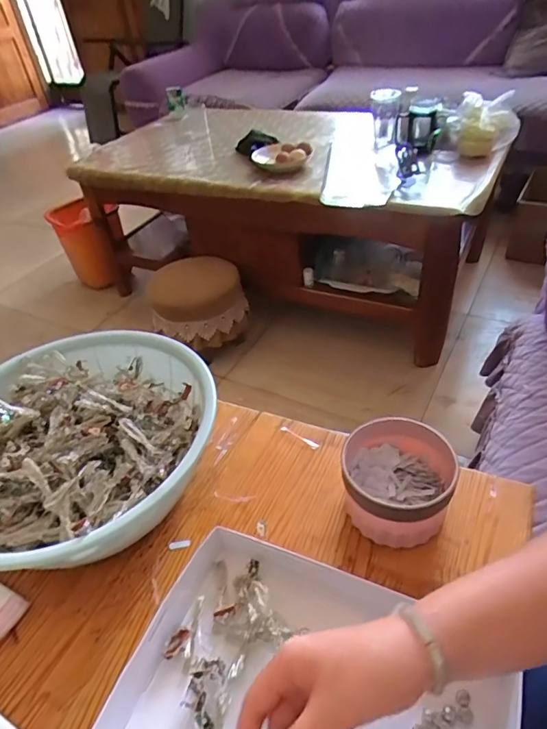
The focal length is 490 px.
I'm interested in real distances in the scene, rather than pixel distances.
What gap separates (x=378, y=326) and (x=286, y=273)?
335 mm

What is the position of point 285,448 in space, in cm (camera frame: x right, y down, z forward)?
(1.6, 10.9, 63.2)

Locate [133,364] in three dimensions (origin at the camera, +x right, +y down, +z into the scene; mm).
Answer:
(-194, 0, 672)

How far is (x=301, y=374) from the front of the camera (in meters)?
1.515

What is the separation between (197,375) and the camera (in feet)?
1.979

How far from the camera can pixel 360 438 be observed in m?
0.556

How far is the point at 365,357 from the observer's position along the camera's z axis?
162.3 cm

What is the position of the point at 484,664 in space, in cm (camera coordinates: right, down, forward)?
(13.3, 19.0, 30.7)

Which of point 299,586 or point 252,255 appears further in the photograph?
point 252,255

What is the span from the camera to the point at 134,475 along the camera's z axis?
1.718 feet

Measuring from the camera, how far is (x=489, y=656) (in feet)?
1.011

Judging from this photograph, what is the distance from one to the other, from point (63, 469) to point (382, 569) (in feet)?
1.132

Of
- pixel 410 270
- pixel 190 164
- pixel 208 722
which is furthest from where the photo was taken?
pixel 190 164

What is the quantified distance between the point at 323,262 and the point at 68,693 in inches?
49.07

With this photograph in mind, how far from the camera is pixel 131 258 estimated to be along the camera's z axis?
1.904 m

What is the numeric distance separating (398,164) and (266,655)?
51.79 inches

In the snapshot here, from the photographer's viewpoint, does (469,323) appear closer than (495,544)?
No

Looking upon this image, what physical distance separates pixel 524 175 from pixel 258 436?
7.142 ft

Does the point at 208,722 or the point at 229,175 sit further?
the point at 229,175

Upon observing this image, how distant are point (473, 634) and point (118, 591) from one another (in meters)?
0.357

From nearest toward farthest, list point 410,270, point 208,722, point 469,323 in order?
1. point 208,722
2. point 410,270
3. point 469,323

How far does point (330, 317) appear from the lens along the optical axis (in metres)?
1.578

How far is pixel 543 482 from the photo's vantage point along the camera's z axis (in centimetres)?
65.5
